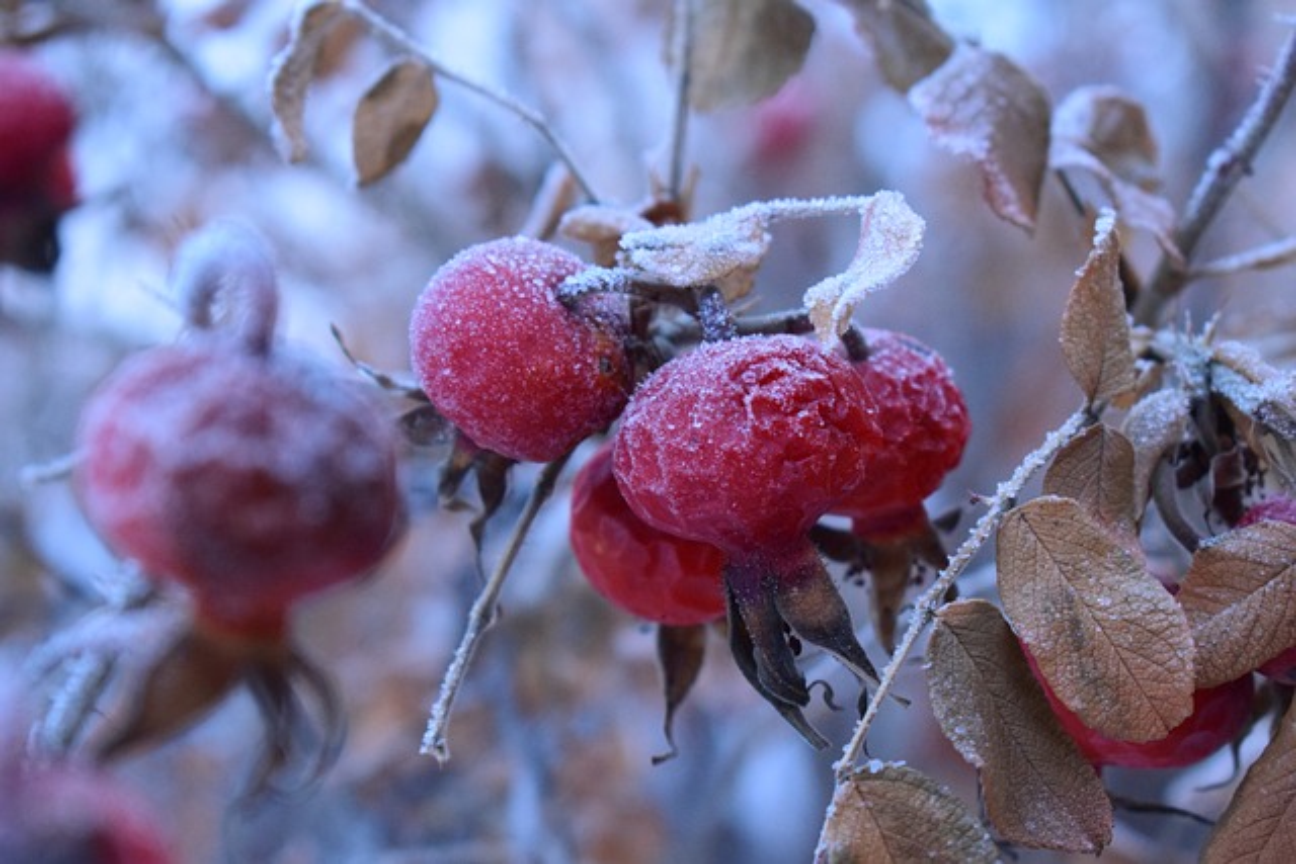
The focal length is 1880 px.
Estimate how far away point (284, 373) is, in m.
0.162
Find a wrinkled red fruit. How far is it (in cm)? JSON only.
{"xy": [756, 490], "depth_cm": 16.0}
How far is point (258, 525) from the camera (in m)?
0.156
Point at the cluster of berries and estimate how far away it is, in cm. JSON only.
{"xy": [691, 450], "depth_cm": 16.0}
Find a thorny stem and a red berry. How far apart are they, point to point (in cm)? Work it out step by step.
Thorny stem: pixel (954, 571), depth ≈ 16.7 cm
Red berry: pixel (237, 476), depth ≈ 15.5 cm
Difference in the image plane ≈ 6.2 cm
Depth difference = 16.7 − 15.5 = 1.2 cm
Straight-line distance = √(difference in the image plane² + depth difference²) = √(6.2² + 1.2²) = 6.3 cm
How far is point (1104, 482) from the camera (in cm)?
17.0
